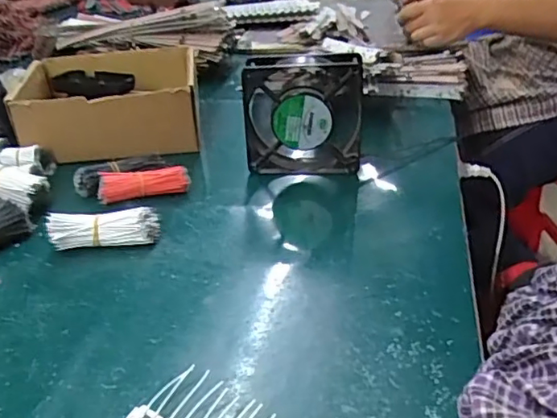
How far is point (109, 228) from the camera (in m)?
0.522
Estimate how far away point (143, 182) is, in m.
0.588
